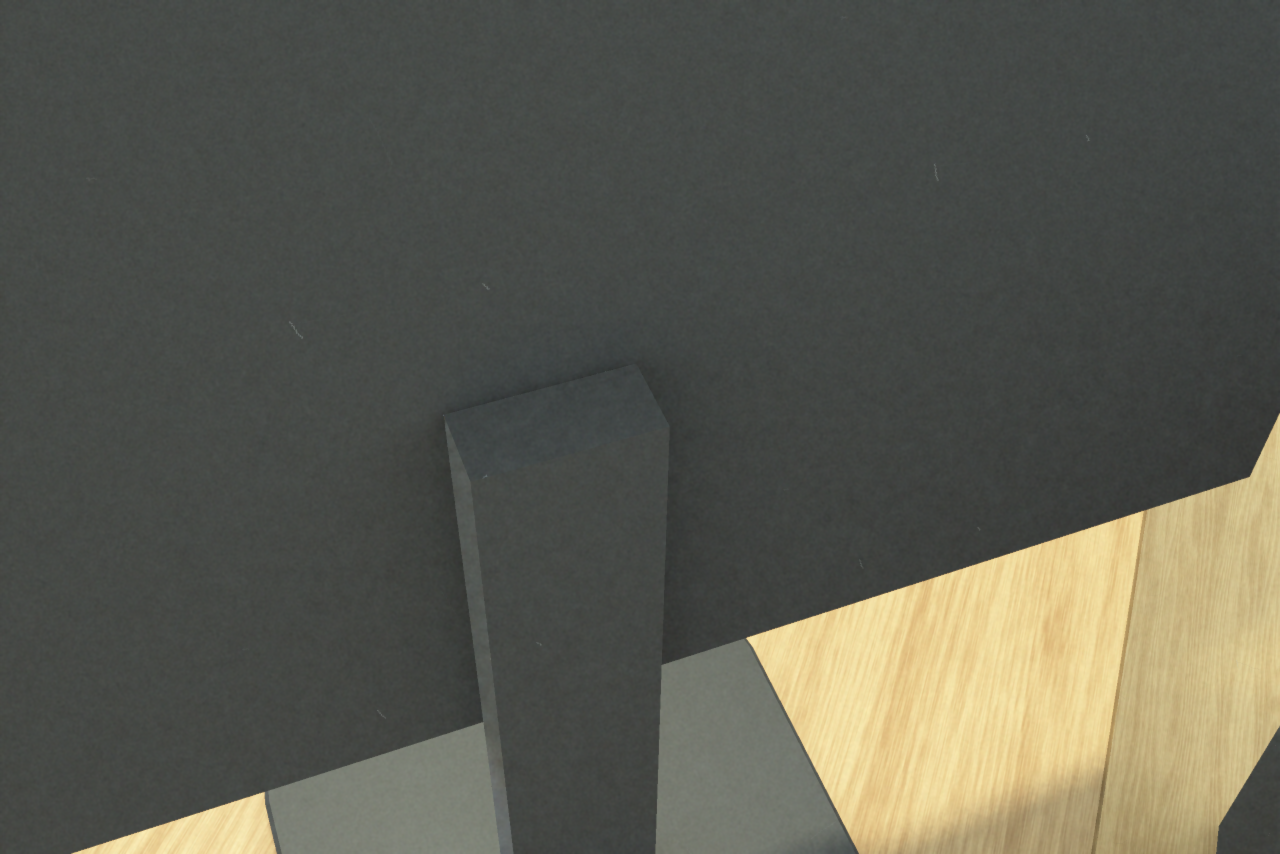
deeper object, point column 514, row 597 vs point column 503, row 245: point column 514, row 597
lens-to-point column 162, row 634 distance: 42.9 centimeters
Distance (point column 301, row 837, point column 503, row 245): 33.8 centimeters
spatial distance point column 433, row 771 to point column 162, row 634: 22.9 centimeters
